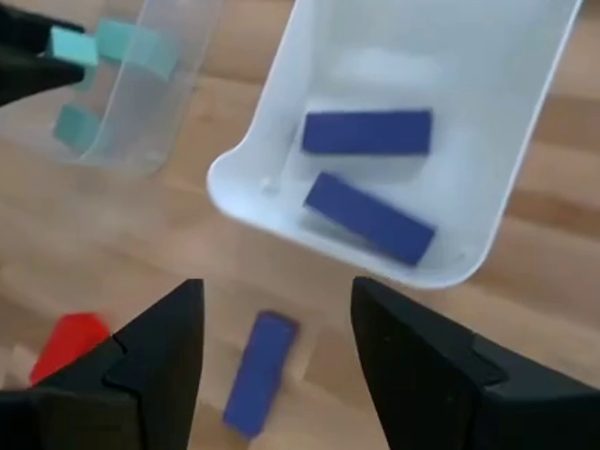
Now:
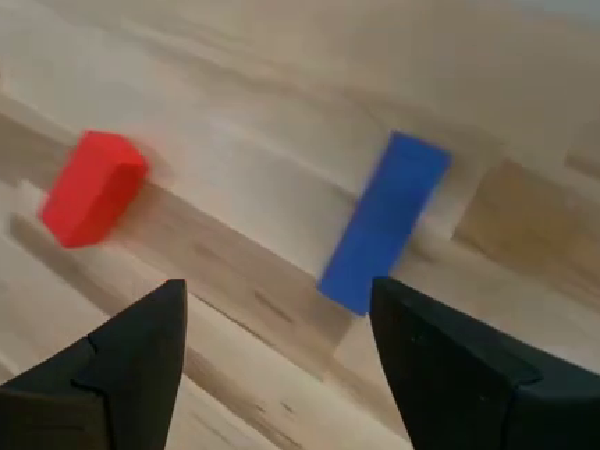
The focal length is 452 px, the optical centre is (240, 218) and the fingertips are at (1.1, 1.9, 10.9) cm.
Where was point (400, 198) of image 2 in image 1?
[265, 354]
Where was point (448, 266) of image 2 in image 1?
[303, 398]
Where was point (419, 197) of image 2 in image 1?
[276, 353]
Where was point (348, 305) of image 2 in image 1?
[245, 429]
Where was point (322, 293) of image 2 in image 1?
[226, 422]
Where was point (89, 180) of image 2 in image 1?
[68, 348]
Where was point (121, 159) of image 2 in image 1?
[93, 330]
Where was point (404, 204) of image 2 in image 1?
[268, 358]
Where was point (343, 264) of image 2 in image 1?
[235, 400]
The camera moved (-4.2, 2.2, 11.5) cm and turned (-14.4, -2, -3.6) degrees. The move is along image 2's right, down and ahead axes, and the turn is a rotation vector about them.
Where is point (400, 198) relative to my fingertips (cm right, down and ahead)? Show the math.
In image 1: (265, 354)
Lens distortion: small
Corrected for the turn = (265, 354) rotated by (14.4, 2, 3.6) degrees = (275, 238)
Disparity in x = 275 - 400 = -125 px
Pixels from centre = 275 - 240 = 35 px
Depth = (focal length × move right - pixels from centre × move ahead) / disparity = (452 × (-4.2) - 35 × 11.5) / (-125) = (-1898.4 - 402.5) / (-125) = -2300.9 / (-125) = 18.4 cm
Right of the camera = (x - centre x) × depth / focal length = (400 - 240) × 18.4 / 452 = 6.5 cm
Down from the camera = (y - centre y) × depth / focal length = (198 - 218) × 18.4 / 452 = -0.8 cm
From the fingertips = (right, down, depth) - fingertips = (6.5, -0.8, 18.4) - (1.1, 1.9, 10.9) = (5.4, -2.7, 7.5) cm
Would the fingertips close on that exact spot? no
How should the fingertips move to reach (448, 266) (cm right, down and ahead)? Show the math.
In image 1: (303, 398)
Lens distortion: small
Corrected for the turn = (303, 398) rotated by (14.4, 2, 3.6) degrees = (307, 280)
Disparity in x = 307 - 448 = -141 px
Pixels from centre = 307 - 240 = 67 px
Depth = (focal length × move right - pixels from centre × move ahead) / disparity = (452 × (-4.2) - 67 × 11.5) / (-141) = (-1898.4 - 770.5) / (-141) = -2668.9 / (-141) = 18.9 cm
Right of the camera = (x - centre x) × depth / focal length = (448 - 240) × 18.9 / 452 = 8.7 cm
Down from the camera = (y - centre y) × depth / focal length = (266 - 218) × 18.9 / 452 = 2.0 cm
From the fingertips = (right, down, depth) - fingertips = (8.7, 2.0, 18.9) - (1.1, 1.9, 10.9) = (7.6, 0.1, 8.0) cm
Would the fingertips close on that exact spot? no
